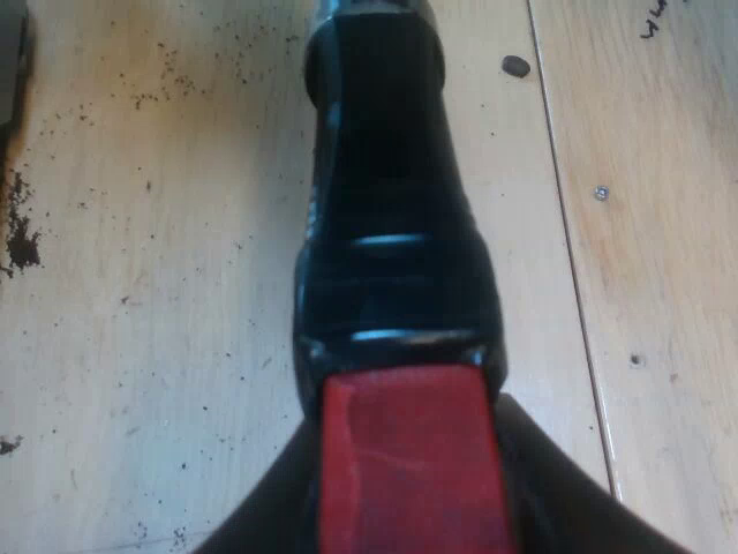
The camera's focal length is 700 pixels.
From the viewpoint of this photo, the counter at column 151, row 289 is 29.2 centimetres away.
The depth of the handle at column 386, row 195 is 11.3 centimetres.
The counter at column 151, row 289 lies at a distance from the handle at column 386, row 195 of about 20.4 centimetres.
